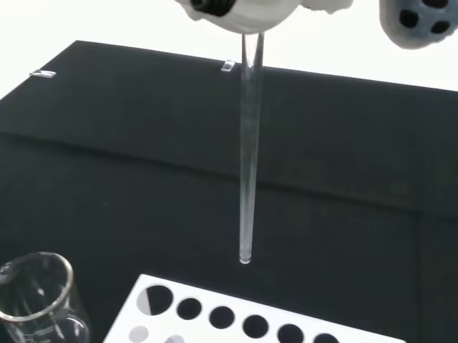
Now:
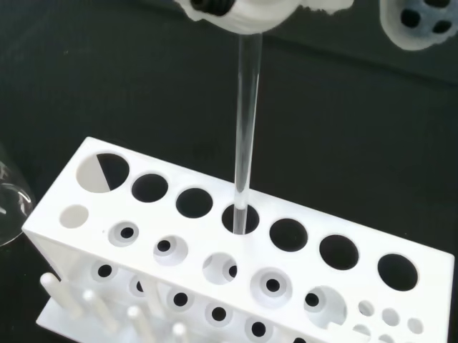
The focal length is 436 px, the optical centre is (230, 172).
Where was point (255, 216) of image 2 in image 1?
[266, 324]
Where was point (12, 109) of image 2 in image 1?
[66, 253]
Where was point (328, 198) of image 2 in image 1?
[318, 306]
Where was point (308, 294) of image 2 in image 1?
out of view
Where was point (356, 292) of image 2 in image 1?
out of view
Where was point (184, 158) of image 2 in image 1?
[204, 282]
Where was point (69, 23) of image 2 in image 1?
[105, 180]
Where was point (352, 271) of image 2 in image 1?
out of view
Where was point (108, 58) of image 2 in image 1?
[137, 206]
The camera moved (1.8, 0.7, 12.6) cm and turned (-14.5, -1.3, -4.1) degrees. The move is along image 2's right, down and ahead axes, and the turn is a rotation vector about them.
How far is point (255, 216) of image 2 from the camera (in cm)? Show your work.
Match in image 1: (266, 324)
Lens distortion: small
Without the rotation = (266, 324) rotated by (14.5, 1.3, 4.1) degrees = (267, 211)
Disparity in x = 267 - 255 = 12 px
Pixels from centre = 267 - 230 = 37 px
Depth = (focal length * move right - pixels from centre * move ahead) / disparity = (436 * 1.8 - 37 * 12.6) / 12 = (784.8 - 466.2) / 12 = 318.6 / 12 = 26.6 cm
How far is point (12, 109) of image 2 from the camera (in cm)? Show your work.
Match in image 1: (66, 253)
Lens distortion: small
Without the rotation = (66, 253) rotated by (14.5, 1.3, 4.1) degrees = (78, 130)
Disparity in x = 78 - 12 = 66 px
Pixels from centre = 78 - 230 = -152 px
Depth = (focal length * move right - pixels from centre * move ahead) / disparity = (436 * 1.8 - (-152) * 12.6) / 66 = (784.8 - (-1915.2)) / 66 = 2700 / 66 = 40.9 cm
